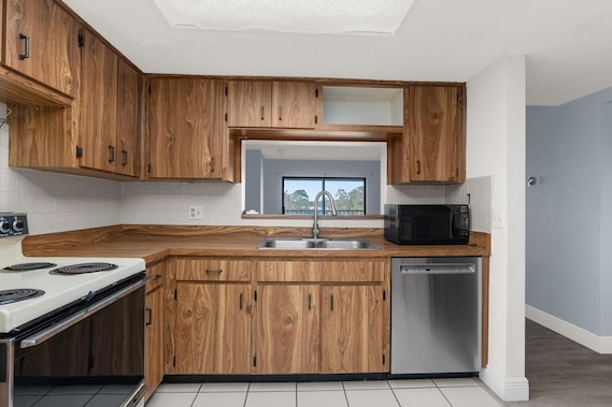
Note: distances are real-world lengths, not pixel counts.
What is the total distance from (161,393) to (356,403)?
117 cm

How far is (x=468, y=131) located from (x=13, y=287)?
273 centimetres

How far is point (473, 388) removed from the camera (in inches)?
87.7

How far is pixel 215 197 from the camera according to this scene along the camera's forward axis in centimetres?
292

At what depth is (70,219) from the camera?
2.27 meters

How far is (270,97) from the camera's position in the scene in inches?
102

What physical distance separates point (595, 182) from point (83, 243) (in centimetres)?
392

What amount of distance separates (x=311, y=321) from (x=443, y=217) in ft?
3.80

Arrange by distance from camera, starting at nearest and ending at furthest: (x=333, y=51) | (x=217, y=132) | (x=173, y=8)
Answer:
(x=173, y=8), (x=333, y=51), (x=217, y=132)

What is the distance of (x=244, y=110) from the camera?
2.59m

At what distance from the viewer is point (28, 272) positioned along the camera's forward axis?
155cm

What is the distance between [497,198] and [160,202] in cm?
247

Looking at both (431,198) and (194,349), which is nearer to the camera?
(194,349)

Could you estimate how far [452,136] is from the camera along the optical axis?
8.68 feet

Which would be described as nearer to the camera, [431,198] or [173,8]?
[173,8]

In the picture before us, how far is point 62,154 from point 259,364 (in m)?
1.63

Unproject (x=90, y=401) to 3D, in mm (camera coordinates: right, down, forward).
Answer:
(-808, 745, 1356)

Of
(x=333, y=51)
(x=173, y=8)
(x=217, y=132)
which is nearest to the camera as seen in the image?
(x=173, y=8)

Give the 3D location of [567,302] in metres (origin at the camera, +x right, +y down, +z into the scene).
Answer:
(2.37, 0.90, 3.15)

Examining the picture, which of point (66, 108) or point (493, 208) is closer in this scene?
point (66, 108)

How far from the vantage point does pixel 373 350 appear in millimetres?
2263

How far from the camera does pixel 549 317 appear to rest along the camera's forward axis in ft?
11.0

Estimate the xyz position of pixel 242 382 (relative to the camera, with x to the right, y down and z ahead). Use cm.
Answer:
(-41, 116, 231)
